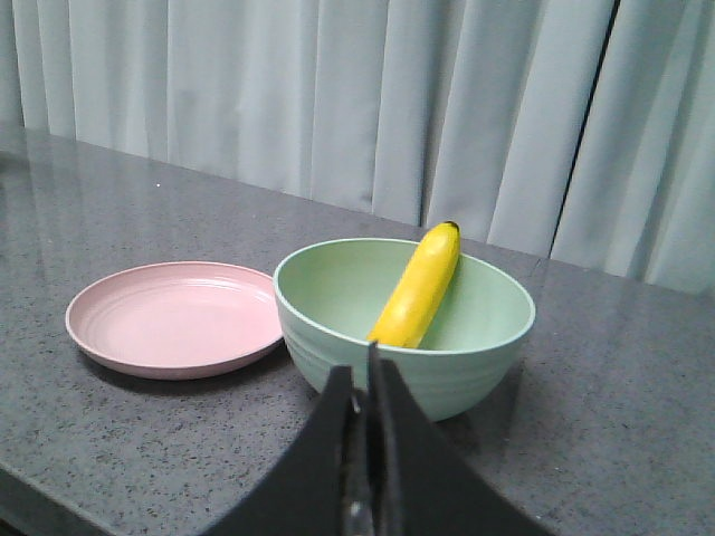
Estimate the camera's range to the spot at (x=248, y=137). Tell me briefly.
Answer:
Estimated at 38.3 in.
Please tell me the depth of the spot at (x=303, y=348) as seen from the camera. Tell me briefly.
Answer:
14.9 in, roughly.
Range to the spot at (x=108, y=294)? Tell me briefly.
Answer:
Looks like 20.8 in.
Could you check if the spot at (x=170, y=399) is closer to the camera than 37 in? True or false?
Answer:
True
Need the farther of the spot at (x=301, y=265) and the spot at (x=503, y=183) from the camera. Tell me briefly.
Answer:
The farther one is the spot at (x=503, y=183).
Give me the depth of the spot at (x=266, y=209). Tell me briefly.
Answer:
About 34.4 in.
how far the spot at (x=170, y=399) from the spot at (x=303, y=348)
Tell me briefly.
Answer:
Roughly 4.8 in in a straight line.
